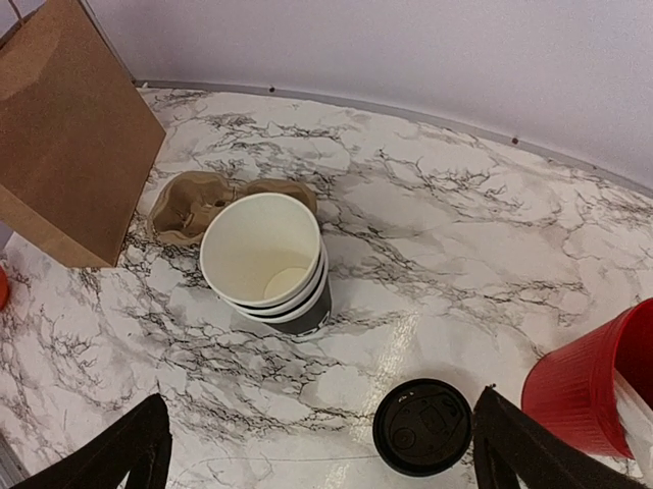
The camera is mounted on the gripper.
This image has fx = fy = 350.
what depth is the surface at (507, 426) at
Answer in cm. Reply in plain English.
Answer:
The surface at (507, 426) is at a depth of 7.2 centimeters.
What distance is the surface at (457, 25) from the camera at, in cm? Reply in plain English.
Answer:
The estimated depth of the surface at (457, 25) from the camera is 34.8 centimeters.
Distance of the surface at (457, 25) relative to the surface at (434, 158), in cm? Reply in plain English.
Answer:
The surface at (434, 158) and the surface at (457, 25) sit about 17.5 centimeters from each other.
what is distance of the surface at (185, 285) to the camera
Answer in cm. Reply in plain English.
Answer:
The camera is separated from the surface at (185, 285) by 40.3 centimeters.
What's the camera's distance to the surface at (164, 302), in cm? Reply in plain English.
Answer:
The camera sees the surface at (164, 302) at a depth of 39.7 centimeters.
